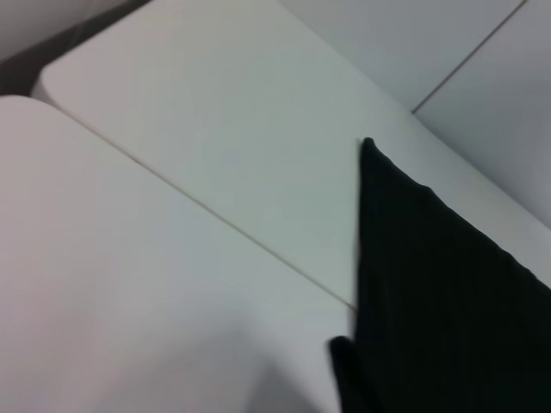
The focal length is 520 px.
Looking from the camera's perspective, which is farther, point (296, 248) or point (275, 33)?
point (275, 33)

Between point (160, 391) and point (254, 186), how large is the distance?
19.8 cm

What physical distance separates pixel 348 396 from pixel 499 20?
68.8cm

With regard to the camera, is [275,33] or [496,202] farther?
[496,202]

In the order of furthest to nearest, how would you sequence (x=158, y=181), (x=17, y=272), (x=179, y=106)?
(x=179, y=106) > (x=158, y=181) > (x=17, y=272)

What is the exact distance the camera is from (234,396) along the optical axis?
0.849 feet

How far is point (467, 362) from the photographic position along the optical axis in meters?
0.41

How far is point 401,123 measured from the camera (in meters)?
0.80

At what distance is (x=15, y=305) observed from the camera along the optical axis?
21.8cm

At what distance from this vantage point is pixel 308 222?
16.43 inches

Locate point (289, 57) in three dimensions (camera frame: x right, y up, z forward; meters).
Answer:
(0.026, 0.197, 0.679)

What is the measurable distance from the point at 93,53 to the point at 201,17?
21.8cm

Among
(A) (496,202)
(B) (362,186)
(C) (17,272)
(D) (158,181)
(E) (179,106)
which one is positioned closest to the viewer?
(C) (17,272)

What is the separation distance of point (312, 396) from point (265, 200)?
154 millimetres

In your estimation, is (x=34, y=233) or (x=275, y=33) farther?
(x=275, y=33)

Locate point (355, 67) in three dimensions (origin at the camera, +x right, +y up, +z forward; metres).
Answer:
(0.138, 0.230, 0.852)

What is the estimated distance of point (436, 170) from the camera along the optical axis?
742 millimetres

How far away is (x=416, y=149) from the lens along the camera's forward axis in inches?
29.66

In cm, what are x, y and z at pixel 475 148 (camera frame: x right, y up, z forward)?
(34.8, 10.4, 89.2)

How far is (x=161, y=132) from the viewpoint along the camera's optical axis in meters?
0.37

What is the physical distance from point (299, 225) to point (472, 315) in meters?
0.20

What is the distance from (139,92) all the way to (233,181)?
0.317 feet

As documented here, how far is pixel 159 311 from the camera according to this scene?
0.868 feet
